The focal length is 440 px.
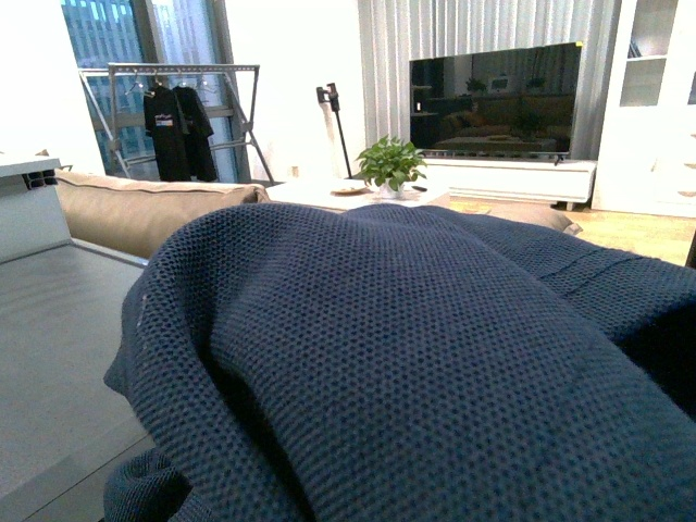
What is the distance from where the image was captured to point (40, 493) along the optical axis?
20.6 cm

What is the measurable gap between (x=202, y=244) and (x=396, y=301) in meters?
0.032

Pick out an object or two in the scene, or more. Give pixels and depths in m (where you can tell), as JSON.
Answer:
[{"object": "clothes rack", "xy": [183, 69]}, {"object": "television", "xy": [495, 97]}, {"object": "potted plant", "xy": [389, 166]}, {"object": "sofa", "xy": [140, 212], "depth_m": 0.818}]

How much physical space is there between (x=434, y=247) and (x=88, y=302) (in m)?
0.457

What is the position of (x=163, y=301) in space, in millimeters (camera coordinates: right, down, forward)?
(-28, 5, 66)

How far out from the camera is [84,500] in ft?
0.656

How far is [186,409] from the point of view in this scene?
60mm

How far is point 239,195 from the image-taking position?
727 millimetres

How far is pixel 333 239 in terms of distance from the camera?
0.225ft

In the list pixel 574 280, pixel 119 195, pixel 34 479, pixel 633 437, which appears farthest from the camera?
pixel 119 195

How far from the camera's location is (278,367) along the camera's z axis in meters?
0.058

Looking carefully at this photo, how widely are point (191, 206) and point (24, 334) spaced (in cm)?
42.9

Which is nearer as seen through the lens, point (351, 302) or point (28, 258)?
point (351, 302)

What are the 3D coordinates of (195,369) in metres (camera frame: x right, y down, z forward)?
(-0.022, 0.015, 0.063)

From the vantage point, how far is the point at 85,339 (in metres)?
0.355

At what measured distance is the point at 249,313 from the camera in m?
0.064

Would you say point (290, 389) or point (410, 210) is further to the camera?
point (410, 210)
